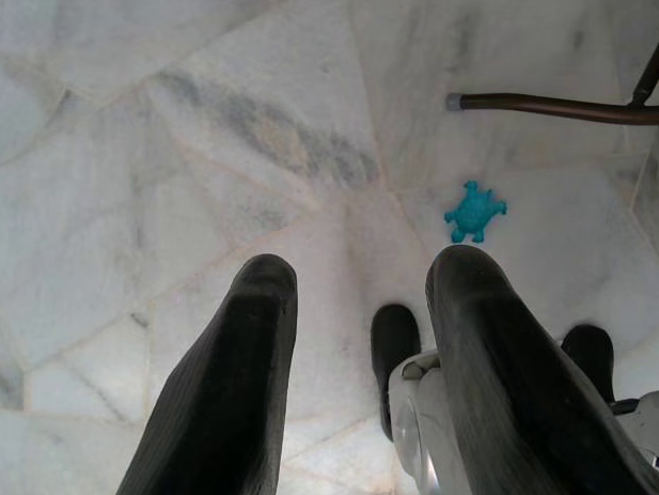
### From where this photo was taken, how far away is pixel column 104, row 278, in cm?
approx. 66.5cm

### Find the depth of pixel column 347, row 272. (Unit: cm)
approx. 62.9cm

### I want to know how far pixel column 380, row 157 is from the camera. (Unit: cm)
approx. 63.4cm

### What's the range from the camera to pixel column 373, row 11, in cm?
approx. 64.2cm

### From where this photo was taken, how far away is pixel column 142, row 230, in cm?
approx. 66.5cm

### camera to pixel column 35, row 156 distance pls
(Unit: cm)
approx. 69.5cm

